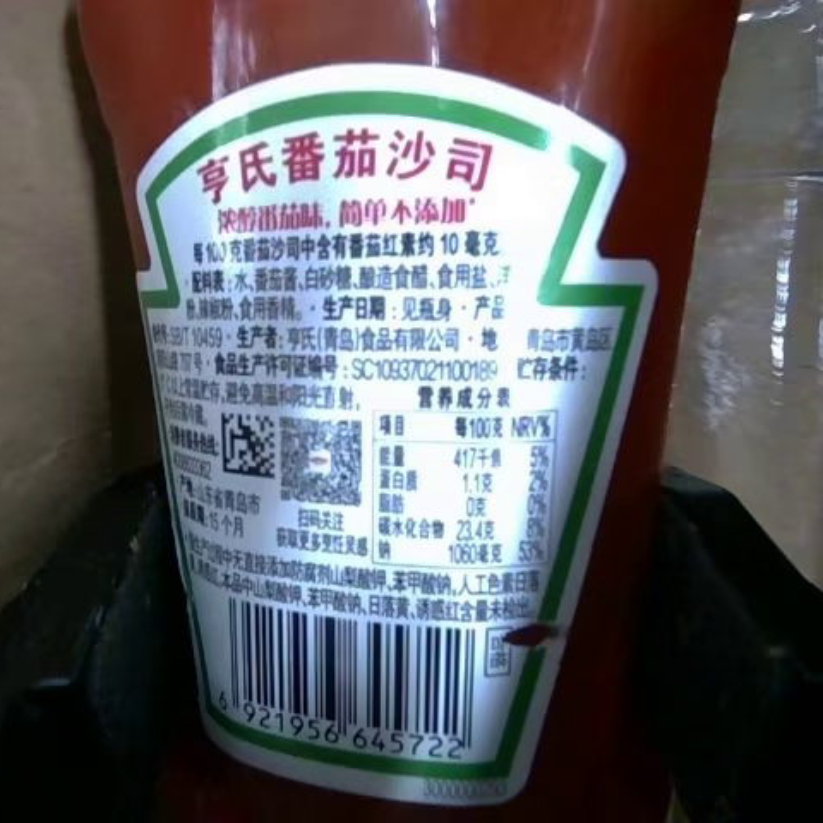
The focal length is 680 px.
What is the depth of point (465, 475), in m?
0.061
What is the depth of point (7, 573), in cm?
8.2
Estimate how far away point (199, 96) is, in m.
0.062
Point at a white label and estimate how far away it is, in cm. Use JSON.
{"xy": [396, 335], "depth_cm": 6.0}
